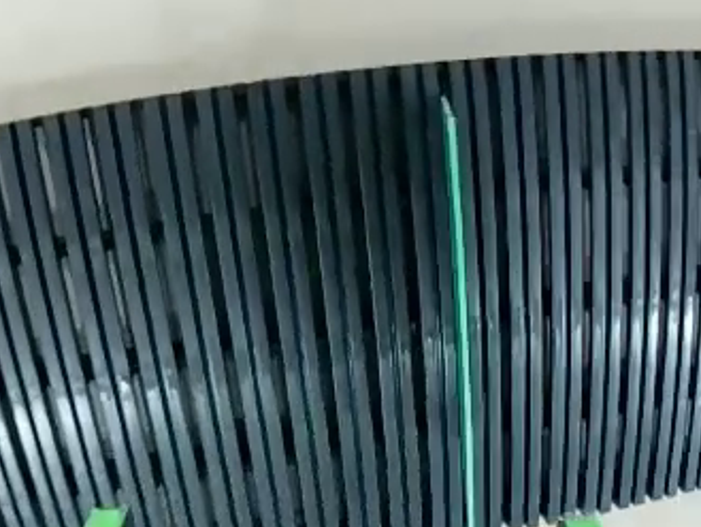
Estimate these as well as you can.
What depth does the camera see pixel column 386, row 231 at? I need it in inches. Around 9.7 inches
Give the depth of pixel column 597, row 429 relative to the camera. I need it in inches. Around 10.9 inches
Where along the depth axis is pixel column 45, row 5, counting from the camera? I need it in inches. Around 9.1 inches
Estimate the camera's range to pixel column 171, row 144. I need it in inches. Around 9.0 inches
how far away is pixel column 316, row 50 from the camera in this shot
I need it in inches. Around 9.8 inches
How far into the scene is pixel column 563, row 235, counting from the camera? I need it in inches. Around 10.1 inches
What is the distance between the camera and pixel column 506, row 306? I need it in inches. Around 10.2 inches
